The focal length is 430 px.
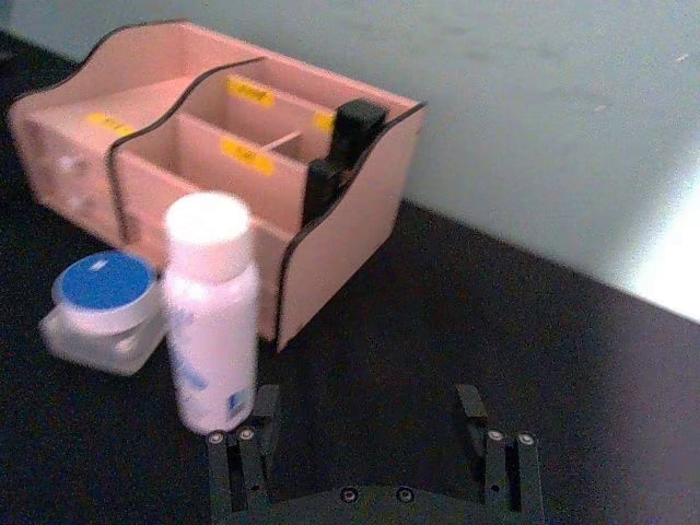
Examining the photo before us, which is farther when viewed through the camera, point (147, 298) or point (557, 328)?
point (557, 328)

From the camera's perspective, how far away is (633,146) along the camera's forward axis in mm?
384

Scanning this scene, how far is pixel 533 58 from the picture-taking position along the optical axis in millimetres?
386

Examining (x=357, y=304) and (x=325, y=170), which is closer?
(x=325, y=170)

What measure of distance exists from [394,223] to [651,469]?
0.970 ft

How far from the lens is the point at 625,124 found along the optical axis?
379mm

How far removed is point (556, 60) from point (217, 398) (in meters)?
0.388

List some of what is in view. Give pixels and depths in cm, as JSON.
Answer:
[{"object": "facial cleanser", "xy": [211, 316], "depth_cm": 19.2}, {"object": "watermelon frost", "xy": [104, 301], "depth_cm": 24.8}]

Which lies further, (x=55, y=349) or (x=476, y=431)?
(x=55, y=349)

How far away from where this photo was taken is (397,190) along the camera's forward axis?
0.392 m

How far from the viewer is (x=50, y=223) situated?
37.2cm

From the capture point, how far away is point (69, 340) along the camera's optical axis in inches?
10.19

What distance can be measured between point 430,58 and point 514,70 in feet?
0.270

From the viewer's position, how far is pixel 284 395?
28.5 cm

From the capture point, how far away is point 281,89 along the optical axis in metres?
0.412

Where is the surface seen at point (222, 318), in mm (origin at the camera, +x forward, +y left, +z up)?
(195, 56, -25)

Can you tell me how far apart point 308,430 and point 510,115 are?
0.344m

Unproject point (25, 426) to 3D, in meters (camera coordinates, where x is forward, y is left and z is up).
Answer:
(0.241, 0.182, -0.092)
